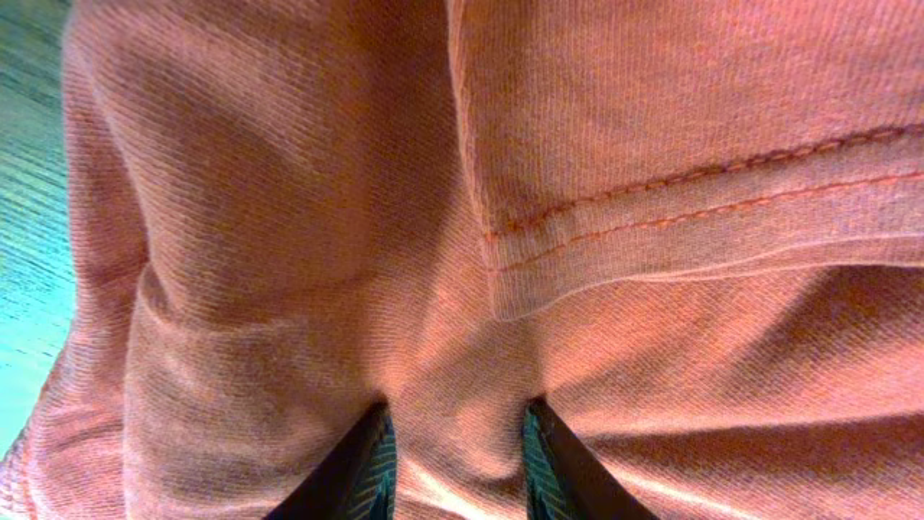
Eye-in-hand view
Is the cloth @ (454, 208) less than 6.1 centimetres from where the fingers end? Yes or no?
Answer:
yes
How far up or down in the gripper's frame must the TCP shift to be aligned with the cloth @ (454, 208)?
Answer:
4.3 centimetres up
